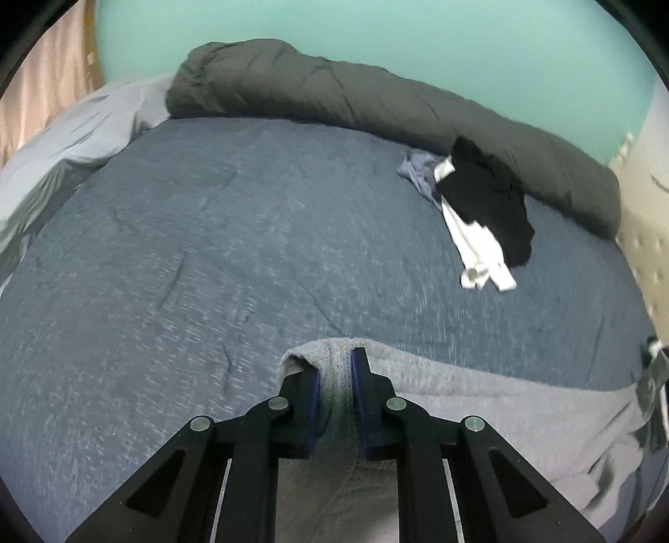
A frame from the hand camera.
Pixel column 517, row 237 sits 45 cm from the camera.
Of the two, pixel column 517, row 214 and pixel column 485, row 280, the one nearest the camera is pixel column 485, row 280.
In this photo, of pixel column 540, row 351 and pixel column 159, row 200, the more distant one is pixel column 159, row 200.
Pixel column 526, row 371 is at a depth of 29 cm.
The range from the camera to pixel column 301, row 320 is 29 cm.
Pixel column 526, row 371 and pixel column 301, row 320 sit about 34 cm from each other.
